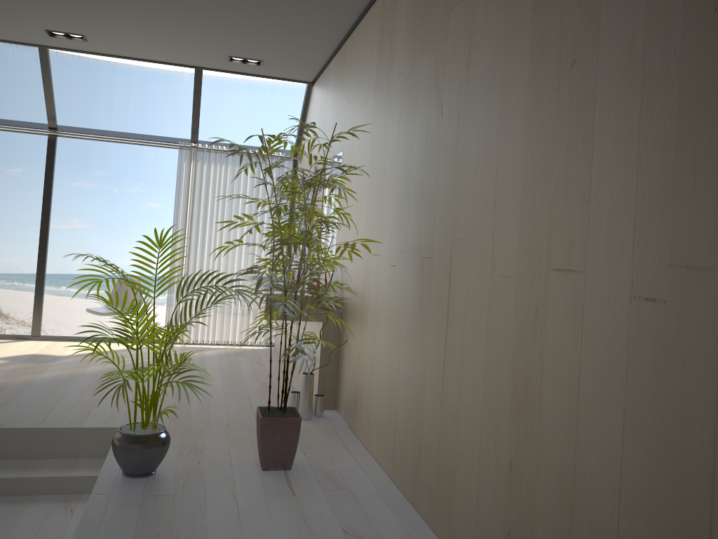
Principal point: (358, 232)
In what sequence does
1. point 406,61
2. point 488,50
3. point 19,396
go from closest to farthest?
point 488,50
point 406,61
point 19,396

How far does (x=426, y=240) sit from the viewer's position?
2.81 metres

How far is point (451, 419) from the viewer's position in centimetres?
241

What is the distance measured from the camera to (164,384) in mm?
2855

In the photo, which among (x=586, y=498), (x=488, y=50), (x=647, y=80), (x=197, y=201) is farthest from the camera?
(x=197, y=201)

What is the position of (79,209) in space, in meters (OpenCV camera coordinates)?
(-7.05, -0.57, 15.65)

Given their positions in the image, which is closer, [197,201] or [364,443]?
[364,443]

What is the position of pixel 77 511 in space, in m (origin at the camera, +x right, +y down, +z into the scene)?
(-1.37, 1.36, 3.03)

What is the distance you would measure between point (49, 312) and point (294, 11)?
44.6ft

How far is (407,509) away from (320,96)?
13.1ft

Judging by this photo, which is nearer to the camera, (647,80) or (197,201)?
(647,80)

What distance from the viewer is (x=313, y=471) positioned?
306cm

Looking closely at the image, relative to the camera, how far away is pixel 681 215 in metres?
1.33

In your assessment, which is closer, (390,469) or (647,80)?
(647,80)

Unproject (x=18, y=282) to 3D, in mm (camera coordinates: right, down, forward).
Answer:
(-8237, 1215, 15018)

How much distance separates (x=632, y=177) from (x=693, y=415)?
0.56 metres

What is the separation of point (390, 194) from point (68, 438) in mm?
2257

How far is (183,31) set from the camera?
16.3 feet

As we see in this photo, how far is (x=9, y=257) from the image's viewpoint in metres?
14.9

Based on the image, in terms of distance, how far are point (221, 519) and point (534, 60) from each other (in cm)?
207

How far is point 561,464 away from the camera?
5.54 ft

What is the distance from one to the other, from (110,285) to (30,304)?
6.11ft

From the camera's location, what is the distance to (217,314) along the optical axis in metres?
6.47
